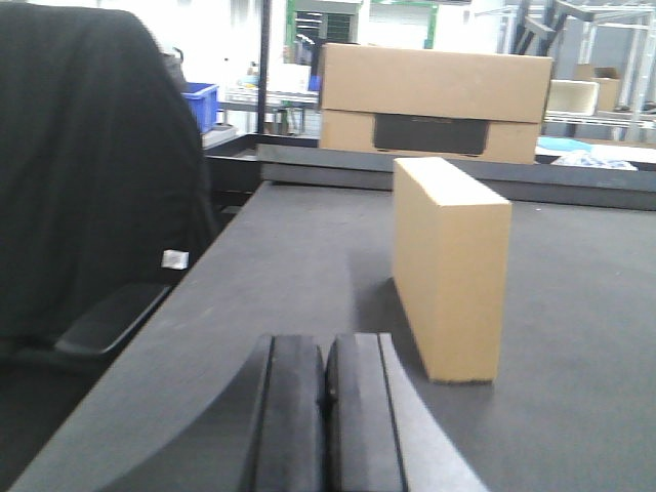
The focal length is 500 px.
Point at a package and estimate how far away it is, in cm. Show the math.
Pixel: (391, 99)
Endpoints: (322, 96), (542, 110)
Size in pixels = √((542 - 322)² + (110 - 96)²) = 220 px
True size ≈ 46.5 cm
Depth = focal length · true size / size in pixels = 500 · 46.5 / 220 = 105.7 cm
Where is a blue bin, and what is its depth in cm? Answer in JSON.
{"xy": [201, 96], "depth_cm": 184.6}
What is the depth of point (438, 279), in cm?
38.7
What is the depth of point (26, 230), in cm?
89.1
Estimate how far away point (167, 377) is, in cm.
40.8
